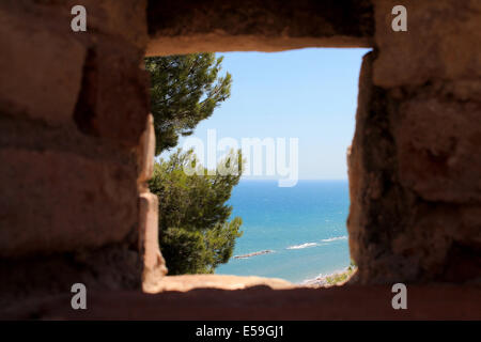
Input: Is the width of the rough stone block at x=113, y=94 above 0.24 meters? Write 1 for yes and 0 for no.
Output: 0
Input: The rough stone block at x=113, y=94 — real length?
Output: roughly 0.18 meters
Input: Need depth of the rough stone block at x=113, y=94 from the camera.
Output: roughly 1.20 meters
